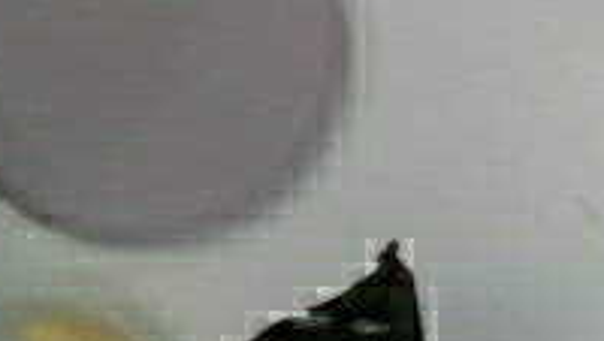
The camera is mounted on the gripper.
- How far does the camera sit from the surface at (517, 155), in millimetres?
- 459 mm.
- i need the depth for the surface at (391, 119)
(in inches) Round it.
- 18 in.
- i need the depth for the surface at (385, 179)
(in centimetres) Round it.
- 46 cm.
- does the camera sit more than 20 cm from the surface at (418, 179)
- Yes.
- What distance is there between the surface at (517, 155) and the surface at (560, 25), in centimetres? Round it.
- 7 cm.
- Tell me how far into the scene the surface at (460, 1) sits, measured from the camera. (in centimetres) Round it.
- 46 cm.
